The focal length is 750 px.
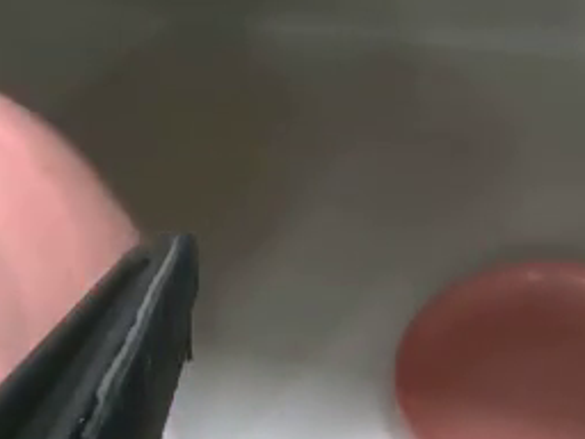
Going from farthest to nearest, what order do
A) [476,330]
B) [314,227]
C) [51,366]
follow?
1. [314,227]
2. [476,330]
3. [51,366]

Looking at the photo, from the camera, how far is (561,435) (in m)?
0.394

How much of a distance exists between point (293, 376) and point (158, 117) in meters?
0.362

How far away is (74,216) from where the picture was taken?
0.179 m

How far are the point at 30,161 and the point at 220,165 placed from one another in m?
0.524

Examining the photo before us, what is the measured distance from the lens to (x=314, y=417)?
0.463m

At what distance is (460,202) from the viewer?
608mm

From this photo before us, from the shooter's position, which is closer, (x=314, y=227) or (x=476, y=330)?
(x=476, y=330)

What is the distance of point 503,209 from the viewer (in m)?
0.590

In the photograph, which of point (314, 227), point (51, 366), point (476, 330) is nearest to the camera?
point (51, 366)

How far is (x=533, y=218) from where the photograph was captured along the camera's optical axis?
57.1 centimetres

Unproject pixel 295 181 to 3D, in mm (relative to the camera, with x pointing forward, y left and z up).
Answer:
(668, -6, 32)

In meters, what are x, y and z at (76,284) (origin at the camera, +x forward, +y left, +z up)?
(0.170, 0.045, -0.014)

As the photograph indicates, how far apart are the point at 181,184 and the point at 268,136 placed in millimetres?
96

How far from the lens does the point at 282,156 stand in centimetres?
69.4

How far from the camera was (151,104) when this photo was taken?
0.786m

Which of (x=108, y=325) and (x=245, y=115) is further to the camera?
(x=245, y=115)

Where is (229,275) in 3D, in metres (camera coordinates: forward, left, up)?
(0.585, 0.045, -0.043)

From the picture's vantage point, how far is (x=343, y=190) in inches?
25.63

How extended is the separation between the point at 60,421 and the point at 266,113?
67.8 centimetres

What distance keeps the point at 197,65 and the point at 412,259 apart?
15.03 inches

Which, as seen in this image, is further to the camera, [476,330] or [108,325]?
[476,330]
